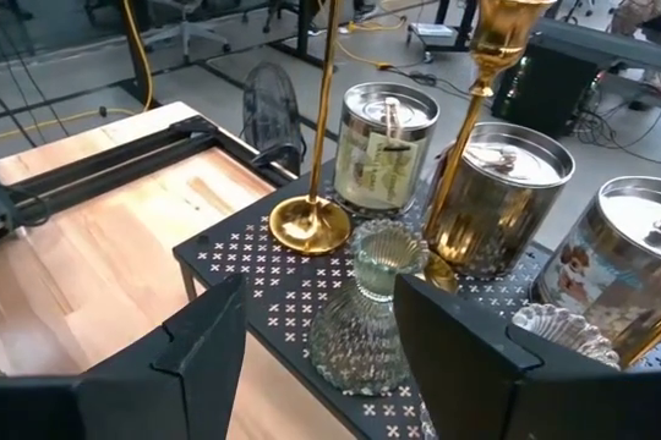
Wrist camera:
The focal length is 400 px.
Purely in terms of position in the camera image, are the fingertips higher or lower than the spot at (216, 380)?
higher
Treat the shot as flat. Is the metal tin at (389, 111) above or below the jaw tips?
above
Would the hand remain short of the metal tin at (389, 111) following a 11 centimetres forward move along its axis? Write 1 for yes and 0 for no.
1
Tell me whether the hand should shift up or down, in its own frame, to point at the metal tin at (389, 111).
up
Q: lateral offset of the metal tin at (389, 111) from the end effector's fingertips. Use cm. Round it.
6 centimetres to the right
